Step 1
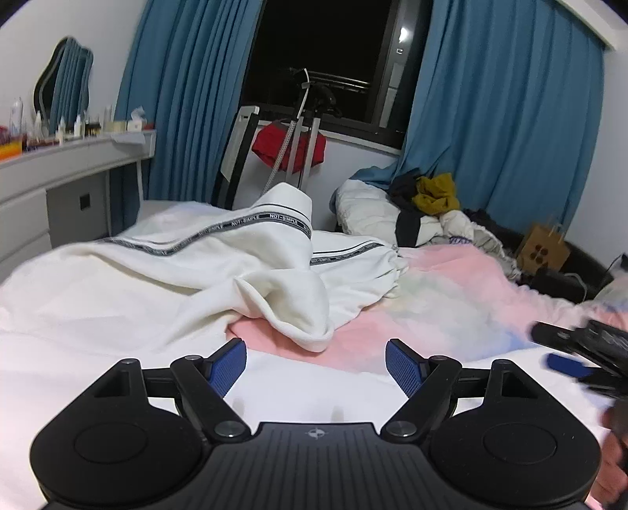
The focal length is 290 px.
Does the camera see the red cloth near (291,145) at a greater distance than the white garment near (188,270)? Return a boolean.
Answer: True
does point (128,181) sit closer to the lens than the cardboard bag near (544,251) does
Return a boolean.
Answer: False
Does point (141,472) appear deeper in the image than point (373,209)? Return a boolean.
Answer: False
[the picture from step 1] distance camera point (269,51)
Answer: Approx. 1.43 m.
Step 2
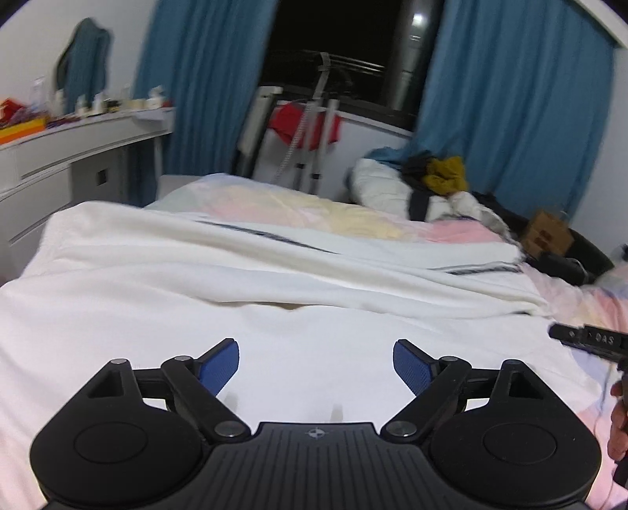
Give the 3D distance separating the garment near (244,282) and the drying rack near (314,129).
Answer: Approx. 1.39 m.
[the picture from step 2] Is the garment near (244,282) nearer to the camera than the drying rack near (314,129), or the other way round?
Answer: The garment.
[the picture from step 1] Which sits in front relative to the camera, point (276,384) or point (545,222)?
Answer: Point (276,384).
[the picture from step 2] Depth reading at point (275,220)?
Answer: Approx. 0.58 m.
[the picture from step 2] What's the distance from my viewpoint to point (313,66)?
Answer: Approx. 1.53 m.
